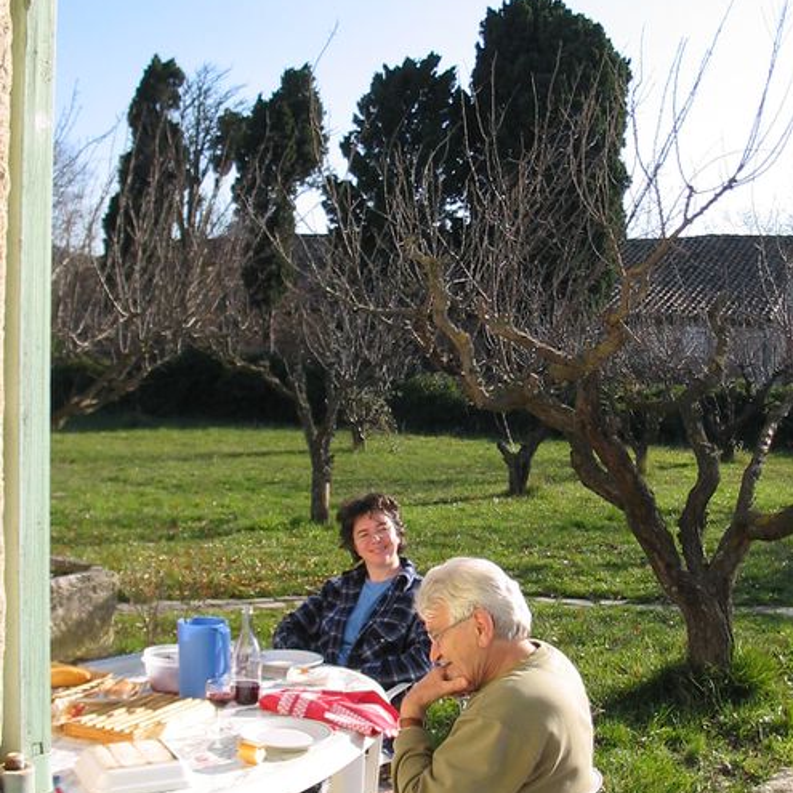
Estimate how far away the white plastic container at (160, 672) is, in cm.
370.9
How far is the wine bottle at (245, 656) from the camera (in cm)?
365.0
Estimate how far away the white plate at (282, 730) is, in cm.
333.8
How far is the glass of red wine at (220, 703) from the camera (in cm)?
362.3
